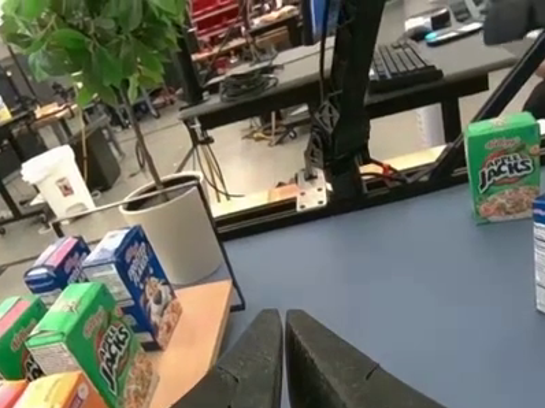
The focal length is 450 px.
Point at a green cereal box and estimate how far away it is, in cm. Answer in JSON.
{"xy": [501, 143], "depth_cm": 50.4}
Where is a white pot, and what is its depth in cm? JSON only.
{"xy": [175, 223], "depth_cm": 60.6}
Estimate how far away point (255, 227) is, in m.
0.739
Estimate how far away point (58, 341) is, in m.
0.331
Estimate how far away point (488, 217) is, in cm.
55.4
